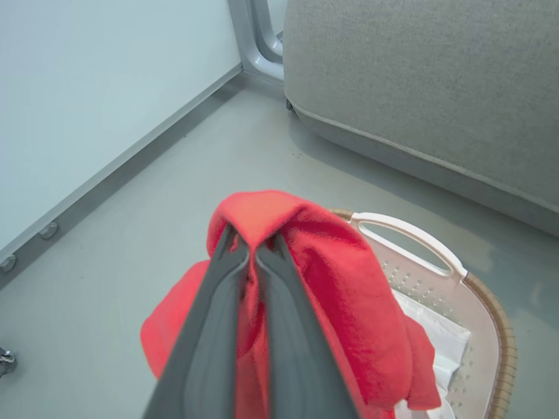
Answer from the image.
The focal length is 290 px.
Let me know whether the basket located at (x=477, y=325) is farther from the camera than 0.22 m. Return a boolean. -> true
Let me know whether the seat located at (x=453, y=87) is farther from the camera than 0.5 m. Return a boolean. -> false
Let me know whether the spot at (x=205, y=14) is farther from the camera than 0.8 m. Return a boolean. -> false
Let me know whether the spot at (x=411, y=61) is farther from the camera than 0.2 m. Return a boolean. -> true
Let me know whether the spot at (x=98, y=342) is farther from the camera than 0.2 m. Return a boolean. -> true
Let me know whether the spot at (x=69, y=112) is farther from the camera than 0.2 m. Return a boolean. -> true
